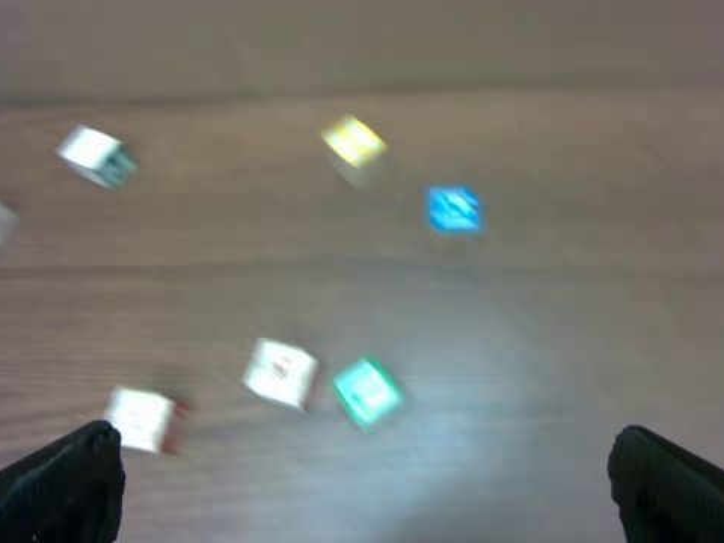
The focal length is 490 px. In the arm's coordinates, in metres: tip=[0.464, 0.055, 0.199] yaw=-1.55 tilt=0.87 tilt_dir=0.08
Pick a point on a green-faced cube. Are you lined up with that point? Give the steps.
Green-faced cube: pixel (95, 153)
Where the gripper would land, going straight down: (401, 482)
Error right in the image ~ -0.226 m
Error up in the image ~ 0.226 m
Image right, in the arm's axes = (cos(yaw), sin(yaw)) = (cos(-1.55), sin(-1.55)) = (0.021, -1.000)
Image up, in the arm's axes = (-sin(yaw), cos(yaw)) = (1.000, 0.021)
Move = error right * image right + error up * image up = -0.226 * (0.021, -1.000) + 0.226 * (1.000, 0.021) = (0.221, 0.231) m
Target = tip + move = (0.464, 0.055) + (0.221, 0.231) = (0.685, 0.286) m
Distance to move = sqrt(0.221**2 + 0.231**2) = 0.320 m
Lined up (within 0.02 m)? 0.320 >= 0.02, so no
